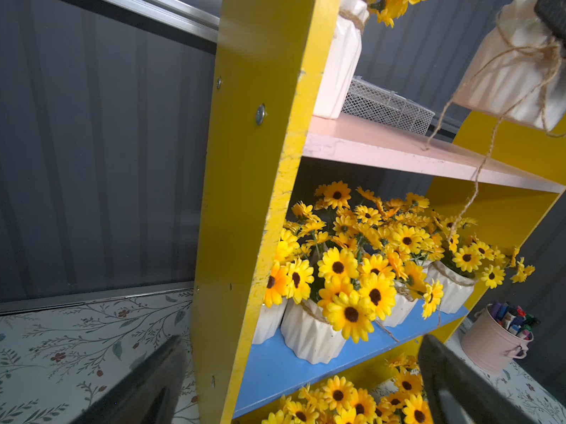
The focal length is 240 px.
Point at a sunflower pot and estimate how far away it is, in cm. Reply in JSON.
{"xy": [316, 343], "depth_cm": 28.5}
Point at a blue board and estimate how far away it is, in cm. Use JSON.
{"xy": [276, 373], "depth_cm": 27.9}
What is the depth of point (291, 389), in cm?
27.1
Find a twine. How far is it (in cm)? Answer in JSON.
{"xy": [549, 49], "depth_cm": 17.5}
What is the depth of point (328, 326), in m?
0.275
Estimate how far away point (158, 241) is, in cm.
48.2
